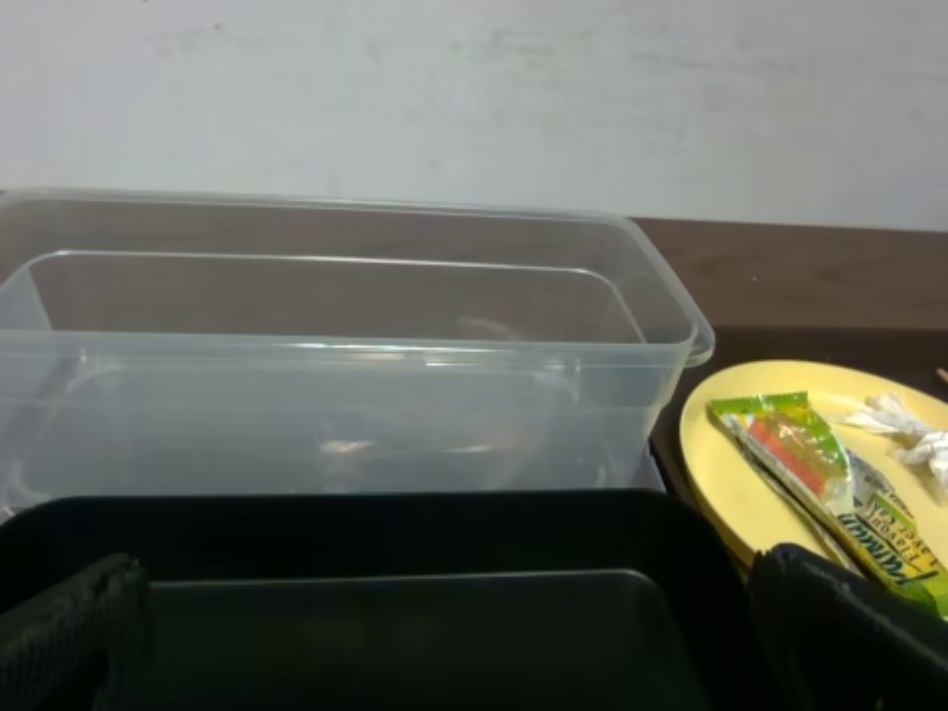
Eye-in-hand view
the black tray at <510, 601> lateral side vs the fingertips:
right
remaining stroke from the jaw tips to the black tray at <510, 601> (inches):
4.6
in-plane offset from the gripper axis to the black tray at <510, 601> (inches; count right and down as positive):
(1.0, 5.1)
